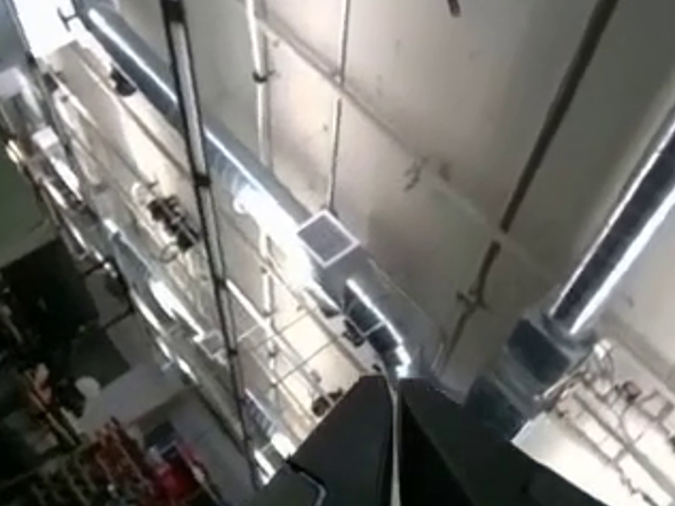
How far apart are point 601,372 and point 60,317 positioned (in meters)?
2.749

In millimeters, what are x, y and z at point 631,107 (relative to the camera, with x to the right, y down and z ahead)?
(850, -419, 2026)

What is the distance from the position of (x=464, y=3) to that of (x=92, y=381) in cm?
307.7

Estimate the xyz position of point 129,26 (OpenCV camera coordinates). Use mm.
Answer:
(-1176, -1273, 3942)

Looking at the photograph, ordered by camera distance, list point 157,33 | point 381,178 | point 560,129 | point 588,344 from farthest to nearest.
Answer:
point 157,33
point 381,178
point 588,344
point 560,129

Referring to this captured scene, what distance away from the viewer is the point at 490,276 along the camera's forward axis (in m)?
3.004

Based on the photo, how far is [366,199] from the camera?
133.82 inches

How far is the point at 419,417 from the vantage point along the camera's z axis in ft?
0.290

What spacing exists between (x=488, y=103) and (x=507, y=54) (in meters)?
0.224

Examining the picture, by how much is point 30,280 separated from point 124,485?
1297mm

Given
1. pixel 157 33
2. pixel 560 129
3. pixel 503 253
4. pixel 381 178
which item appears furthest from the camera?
pixel 157 33

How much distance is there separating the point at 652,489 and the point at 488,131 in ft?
5.439

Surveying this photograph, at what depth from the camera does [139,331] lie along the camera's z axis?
14.194 feet

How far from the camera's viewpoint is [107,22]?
3924 millimetres

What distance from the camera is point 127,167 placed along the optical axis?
4.657 metres

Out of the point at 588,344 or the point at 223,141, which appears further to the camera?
the point at 223,141

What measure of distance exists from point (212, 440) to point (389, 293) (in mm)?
1584

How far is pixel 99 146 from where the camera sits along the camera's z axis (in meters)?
4.662

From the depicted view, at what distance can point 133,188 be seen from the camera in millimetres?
4644

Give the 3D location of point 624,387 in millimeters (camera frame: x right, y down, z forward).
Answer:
(1111, 522, 2658)

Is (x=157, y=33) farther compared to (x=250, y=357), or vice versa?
(x=250, y=357)

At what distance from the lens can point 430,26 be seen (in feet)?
7.996

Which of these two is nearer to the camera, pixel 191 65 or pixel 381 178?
pixel 381 178
